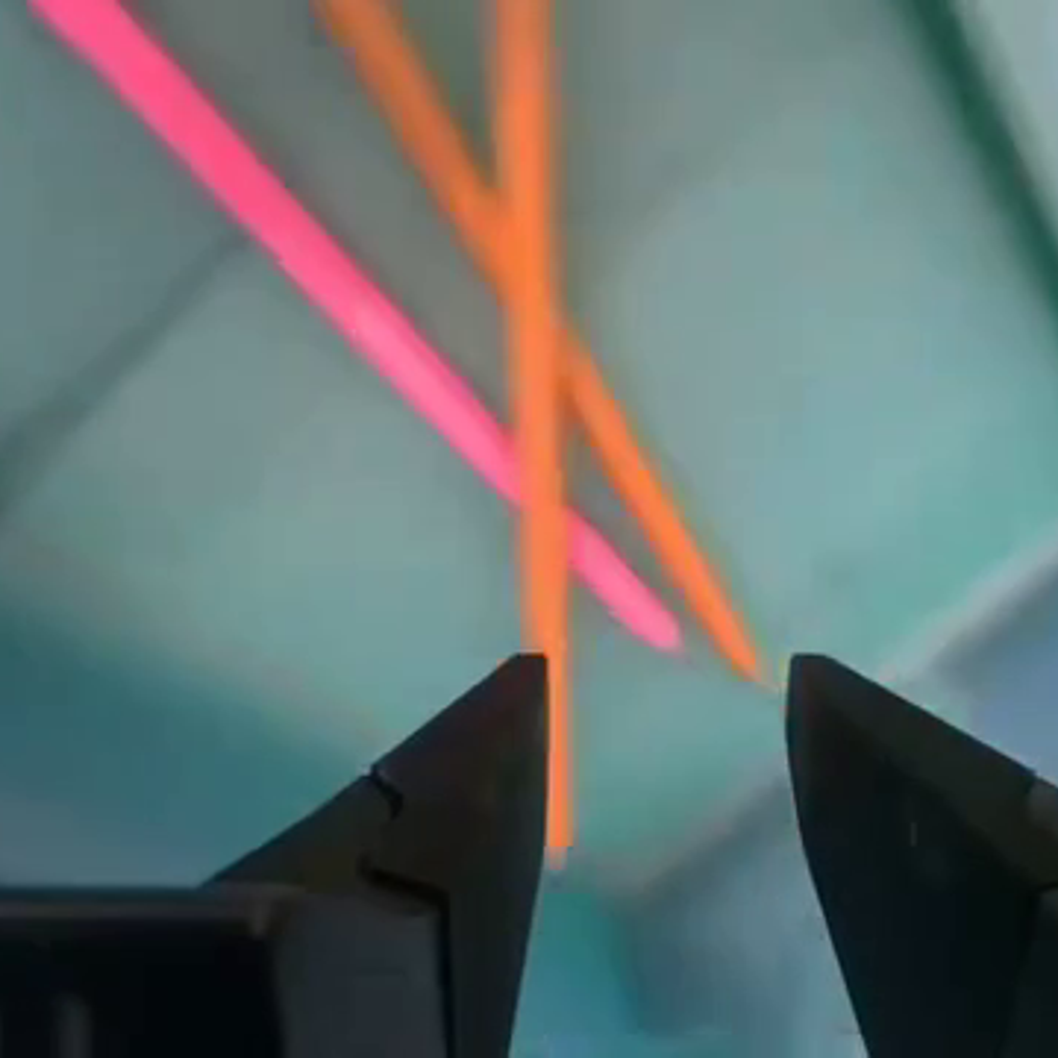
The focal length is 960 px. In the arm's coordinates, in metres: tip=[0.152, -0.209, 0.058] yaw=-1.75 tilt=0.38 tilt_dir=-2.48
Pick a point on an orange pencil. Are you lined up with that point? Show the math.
Orange pencil: at (633, 480)
Spot straight below the gripper: (536, 421)
Error right in the picture ≈ 0.018 m
Error up in the picture ≈ -0.014 m
Picture right, in the arm's axes = (cos(yaw), sin(yaw)) = (cos(-1.75), sin(-1.75)) = (-0.178, -0.984)
Picture up, in the arm's axes = (-sin(yaw), cos(yaw)) = (0.984, -0.178)
Move = error right × picture right + error up × picture up = 0.018 × (-0.178, -0.984) + (-0.014) × (0.984, -0.178) = (-0.017, -0.015) m
Target = tip + move = (0.152, -0.209) + (-0.017, -0.015) = (0.135, -0.224) m
Length of the move = √((-0.017)² + (-0.015)²) = 0.023 m
Lined up (within 0.02 m)? 0.023 ≥ 0.02, so no
